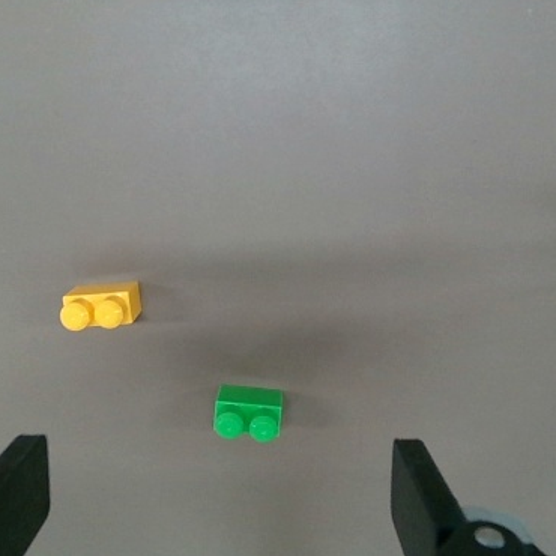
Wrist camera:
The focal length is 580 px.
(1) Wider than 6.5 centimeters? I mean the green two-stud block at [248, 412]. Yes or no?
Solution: No.
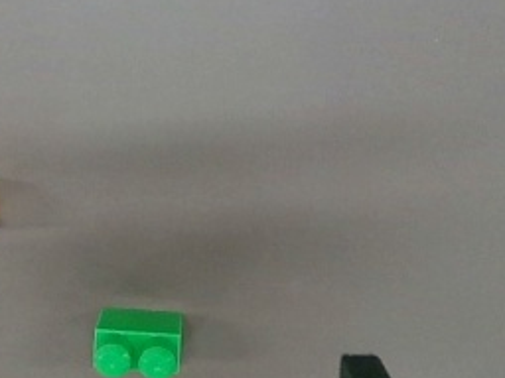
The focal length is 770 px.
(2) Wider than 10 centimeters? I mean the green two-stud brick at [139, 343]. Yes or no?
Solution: No.
